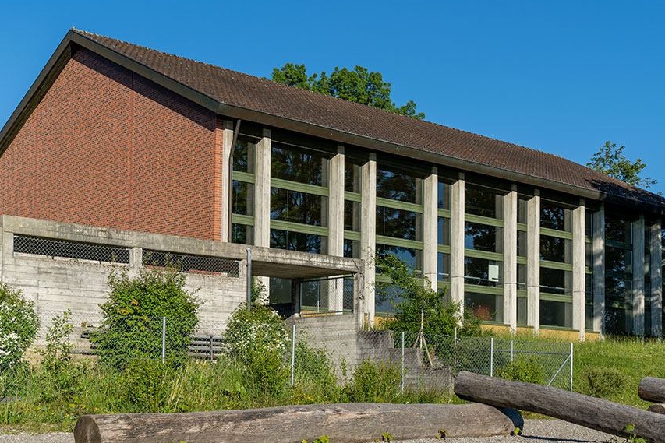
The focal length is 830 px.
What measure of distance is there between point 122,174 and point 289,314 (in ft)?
26.6

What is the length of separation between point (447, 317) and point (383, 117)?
15.4 meters

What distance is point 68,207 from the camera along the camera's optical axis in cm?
3132

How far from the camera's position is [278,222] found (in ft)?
96.1

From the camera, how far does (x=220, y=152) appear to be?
27209 mm

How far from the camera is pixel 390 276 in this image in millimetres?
26848

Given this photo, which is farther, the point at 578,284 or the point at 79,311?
the point at 578,284

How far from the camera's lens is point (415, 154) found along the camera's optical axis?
1266 inches

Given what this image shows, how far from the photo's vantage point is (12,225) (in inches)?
716

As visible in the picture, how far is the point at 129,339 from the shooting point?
1749 cm

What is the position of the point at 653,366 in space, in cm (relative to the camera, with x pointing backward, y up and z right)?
(-2618, -462, 1024)

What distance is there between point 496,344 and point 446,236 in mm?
12224

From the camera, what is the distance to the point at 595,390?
2077 cm

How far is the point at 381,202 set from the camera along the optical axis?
107 ft

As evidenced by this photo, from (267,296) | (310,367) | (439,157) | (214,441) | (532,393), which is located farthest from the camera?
(439,157)

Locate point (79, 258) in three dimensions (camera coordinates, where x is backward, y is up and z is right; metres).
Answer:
(-19.81, -0.88, -6.06)

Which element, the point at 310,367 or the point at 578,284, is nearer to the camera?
the point at 310,367

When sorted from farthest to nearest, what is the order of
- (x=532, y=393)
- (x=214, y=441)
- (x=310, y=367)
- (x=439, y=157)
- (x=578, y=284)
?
(x=578, y=284) → (x=439, y=157) → (x=310, y=367) → (x=532, y=393) → (x=214, y=441)

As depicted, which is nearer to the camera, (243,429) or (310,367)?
(243,429)

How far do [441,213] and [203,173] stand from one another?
11270 millimetres

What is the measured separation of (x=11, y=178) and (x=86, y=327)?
18.4 metres

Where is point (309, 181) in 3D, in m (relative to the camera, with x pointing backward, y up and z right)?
(-30.38, 1.46, -0.86)

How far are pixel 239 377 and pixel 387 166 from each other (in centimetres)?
1878
